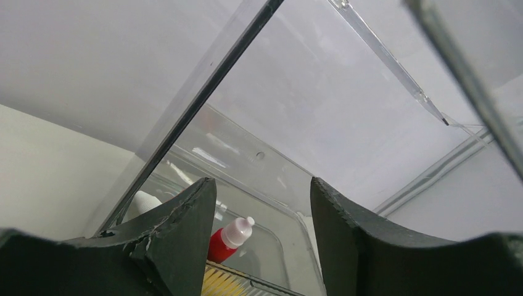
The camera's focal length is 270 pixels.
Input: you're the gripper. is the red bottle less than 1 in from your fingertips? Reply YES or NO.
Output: NO.
